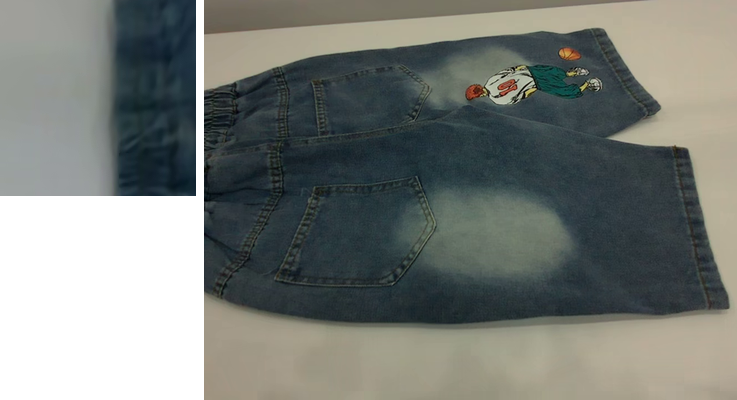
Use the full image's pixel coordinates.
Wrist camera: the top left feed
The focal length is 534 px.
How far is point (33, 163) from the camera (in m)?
0.413
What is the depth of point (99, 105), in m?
0.431
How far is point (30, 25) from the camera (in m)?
0.454
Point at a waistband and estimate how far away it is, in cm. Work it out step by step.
Location: (142, 104)
Edge pixels: (117, 126), (176, 126)
Apparent size = 176 − 117 = 59 px
Physical size ≈ 4.5 cm
Distance from the camera = focal length × physical size / apparent size = 534 × 4.5 / 59 = 40.7 cm
